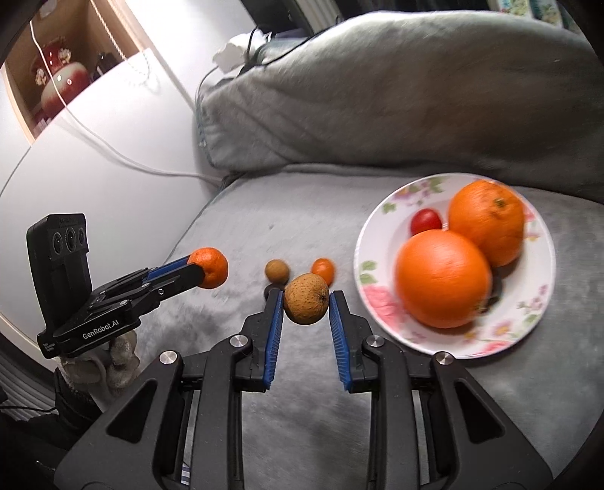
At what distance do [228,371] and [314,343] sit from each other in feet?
0.46

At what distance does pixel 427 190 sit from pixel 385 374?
0.20m

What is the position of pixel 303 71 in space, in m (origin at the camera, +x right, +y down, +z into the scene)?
(0.000, -0.193, 0.220)

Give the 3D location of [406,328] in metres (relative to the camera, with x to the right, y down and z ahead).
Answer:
(0.070, 0.062, 0.139)

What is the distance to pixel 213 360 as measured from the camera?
66 millimetres

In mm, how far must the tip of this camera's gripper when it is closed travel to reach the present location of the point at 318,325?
82

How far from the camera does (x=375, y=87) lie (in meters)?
0.20

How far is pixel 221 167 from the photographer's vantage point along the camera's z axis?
0.43m

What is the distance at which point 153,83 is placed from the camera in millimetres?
317

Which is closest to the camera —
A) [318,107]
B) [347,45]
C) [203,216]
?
[347,45]

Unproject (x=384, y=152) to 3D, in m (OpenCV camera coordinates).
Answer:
(0.101, -0.106, 0.262)

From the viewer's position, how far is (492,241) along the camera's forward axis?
0.12 meters

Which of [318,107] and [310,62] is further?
[318,107]

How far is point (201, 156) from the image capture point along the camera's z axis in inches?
17.72

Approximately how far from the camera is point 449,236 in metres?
0.13

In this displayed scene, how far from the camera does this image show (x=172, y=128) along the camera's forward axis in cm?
38.3

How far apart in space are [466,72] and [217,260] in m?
0.28

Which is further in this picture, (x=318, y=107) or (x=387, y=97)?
(x=318, y=107)

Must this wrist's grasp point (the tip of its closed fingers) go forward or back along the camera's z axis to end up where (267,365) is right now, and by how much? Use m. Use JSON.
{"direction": "back", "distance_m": 0.060}

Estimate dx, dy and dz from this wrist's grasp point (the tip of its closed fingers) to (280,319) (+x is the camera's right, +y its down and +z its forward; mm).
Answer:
(-11, 0, -28)

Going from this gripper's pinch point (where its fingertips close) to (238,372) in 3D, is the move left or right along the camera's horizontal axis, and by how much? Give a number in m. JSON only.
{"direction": "left", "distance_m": 0.022}

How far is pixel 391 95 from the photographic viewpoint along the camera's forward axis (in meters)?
0.19

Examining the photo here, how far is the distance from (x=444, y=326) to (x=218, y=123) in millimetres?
466

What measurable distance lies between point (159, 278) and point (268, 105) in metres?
0.27

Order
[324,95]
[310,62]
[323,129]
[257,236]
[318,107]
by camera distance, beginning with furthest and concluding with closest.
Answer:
1. [257,236]
2. [323,129]
3. [318,107]
4. [324,95]
5. [310,62]

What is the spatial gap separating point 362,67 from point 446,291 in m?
0.22

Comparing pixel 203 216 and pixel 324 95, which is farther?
pixel 203 216
